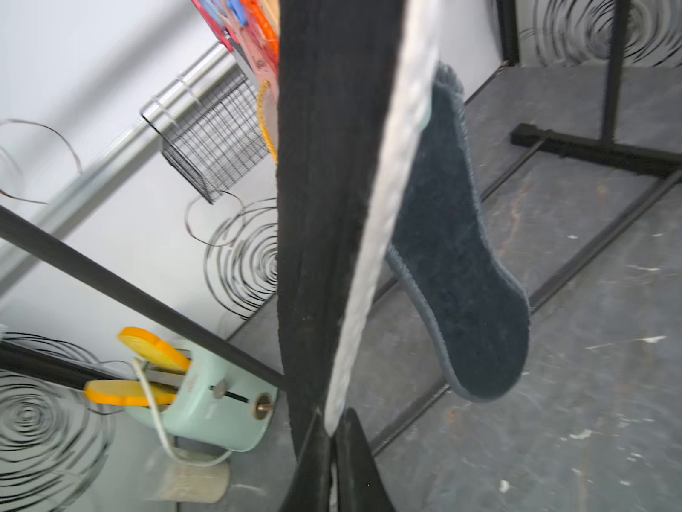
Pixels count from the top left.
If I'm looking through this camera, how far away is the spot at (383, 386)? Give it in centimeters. About 44.2 cm.
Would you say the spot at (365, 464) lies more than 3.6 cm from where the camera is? Yes.
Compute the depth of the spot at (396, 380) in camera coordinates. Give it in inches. About 17.2 in.
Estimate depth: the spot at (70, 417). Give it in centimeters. About 52.9 cm.
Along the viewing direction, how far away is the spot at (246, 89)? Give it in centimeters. About 51.6 cm.
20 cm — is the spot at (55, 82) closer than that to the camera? No.
